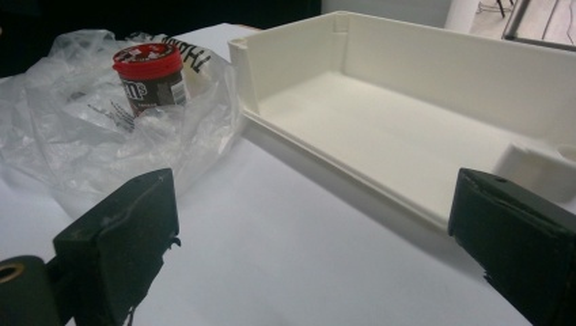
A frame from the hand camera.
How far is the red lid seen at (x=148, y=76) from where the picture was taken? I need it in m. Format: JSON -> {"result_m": 0.285}
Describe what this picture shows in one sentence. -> Two dark gripper fingers are open over a white surface, with a small brown container with a red top on a clear plastic bag at the left and an empty white tray at the right.
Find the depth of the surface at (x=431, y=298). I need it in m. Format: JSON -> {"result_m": 0.174}
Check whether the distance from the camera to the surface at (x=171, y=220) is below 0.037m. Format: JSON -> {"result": false}
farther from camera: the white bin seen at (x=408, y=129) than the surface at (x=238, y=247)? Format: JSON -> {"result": true}
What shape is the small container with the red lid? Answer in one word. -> Cylindrical
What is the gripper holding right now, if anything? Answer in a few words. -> Nothing, it is empty.
